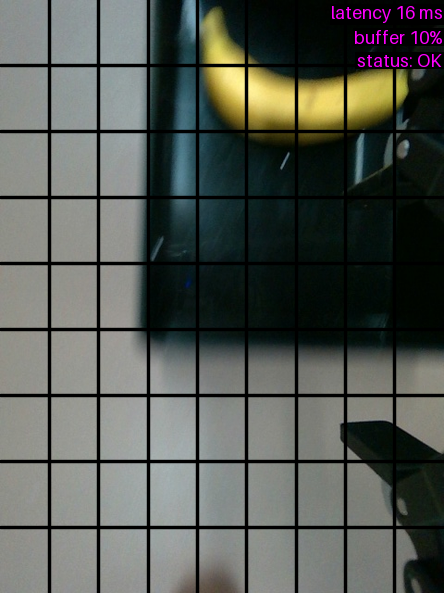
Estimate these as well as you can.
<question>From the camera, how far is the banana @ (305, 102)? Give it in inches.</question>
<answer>11.4 inches.</answer>
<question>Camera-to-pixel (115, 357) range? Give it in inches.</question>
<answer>12.5 inches.</answer>
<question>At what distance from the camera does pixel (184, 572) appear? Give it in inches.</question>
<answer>13.2 inches.</answer>
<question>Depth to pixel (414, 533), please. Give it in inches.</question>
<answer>4.0 inches.</answer>
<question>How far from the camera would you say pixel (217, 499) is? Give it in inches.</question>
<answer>13.2 inches.</answer>
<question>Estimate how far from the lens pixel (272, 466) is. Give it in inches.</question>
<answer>13.4 inches.</answer>
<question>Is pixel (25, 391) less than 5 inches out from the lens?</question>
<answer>No.</answer>
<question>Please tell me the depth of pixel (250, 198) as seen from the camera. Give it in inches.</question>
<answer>12.8 inches.</answer>
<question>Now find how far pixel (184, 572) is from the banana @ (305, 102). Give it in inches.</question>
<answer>17.0 inches.</answer>
